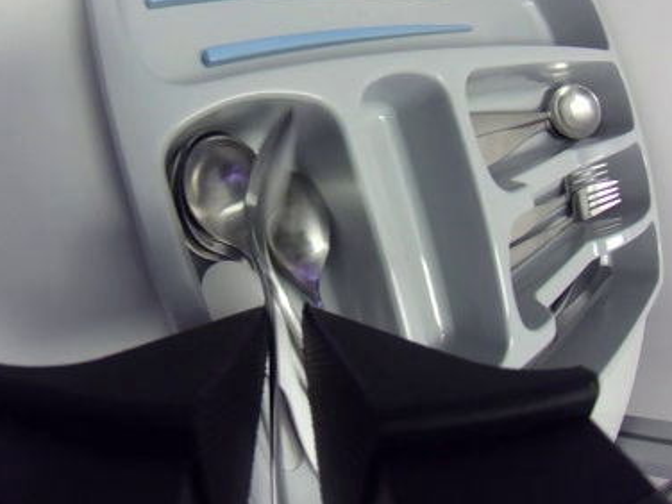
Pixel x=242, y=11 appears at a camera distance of 14.7 cm.
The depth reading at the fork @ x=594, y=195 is 27.7 cm.
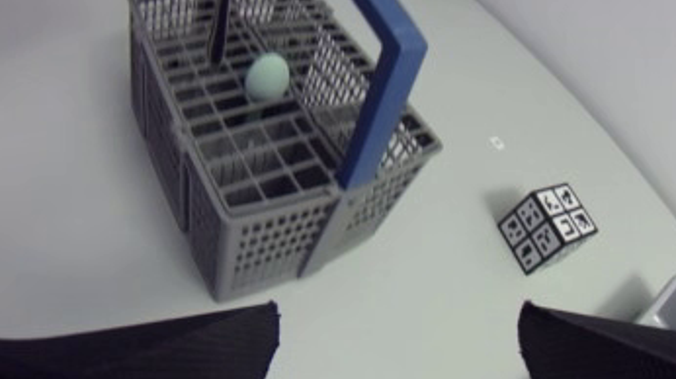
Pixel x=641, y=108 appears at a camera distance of 56.7 cm.
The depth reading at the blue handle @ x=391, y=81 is 18.5 cm.
